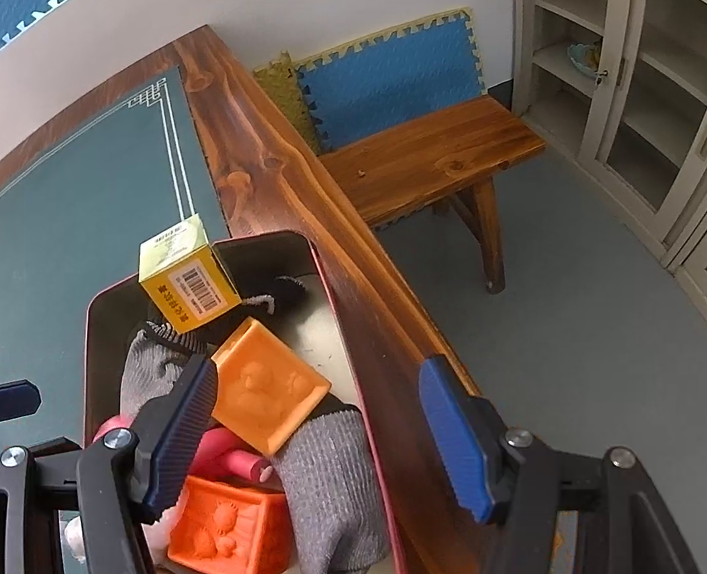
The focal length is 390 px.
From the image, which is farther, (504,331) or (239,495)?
(504,331)

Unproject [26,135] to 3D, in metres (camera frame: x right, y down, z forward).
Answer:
(-0.762, -0.348, 0.606)

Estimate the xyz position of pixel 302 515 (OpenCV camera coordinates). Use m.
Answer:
(-0.022, 0.111, 0.162)

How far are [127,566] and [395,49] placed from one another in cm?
110.9

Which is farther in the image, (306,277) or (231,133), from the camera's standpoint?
(231,133)

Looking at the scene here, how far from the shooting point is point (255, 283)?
0.26 m

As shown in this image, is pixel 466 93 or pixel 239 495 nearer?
pixel 239 495

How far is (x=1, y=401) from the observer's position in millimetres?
123

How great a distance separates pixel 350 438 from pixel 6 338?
425 millimetres

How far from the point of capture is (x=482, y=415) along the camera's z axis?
0.09 m

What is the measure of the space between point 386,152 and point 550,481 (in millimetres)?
784

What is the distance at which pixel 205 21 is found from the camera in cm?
65.4

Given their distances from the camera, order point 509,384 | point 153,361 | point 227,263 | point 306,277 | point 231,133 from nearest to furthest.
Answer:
point 153,361
point 227,263
point 306,277
point 231,133
point 509,384

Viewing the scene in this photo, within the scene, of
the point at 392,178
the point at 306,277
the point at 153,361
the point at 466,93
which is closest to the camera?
the point at 153,361

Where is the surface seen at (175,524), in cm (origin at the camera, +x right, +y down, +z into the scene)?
(-8.9, 12.8, 15.8)

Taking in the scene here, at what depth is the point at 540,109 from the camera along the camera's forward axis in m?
1.31

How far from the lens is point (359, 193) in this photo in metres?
0.74

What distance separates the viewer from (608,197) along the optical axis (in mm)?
1080

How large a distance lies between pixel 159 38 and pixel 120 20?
10.6 cm

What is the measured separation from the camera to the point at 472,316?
102.6 cm

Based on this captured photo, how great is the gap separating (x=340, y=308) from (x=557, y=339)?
891 millimetres

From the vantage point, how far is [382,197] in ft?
2.37

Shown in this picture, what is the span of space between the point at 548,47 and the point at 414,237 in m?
0.94
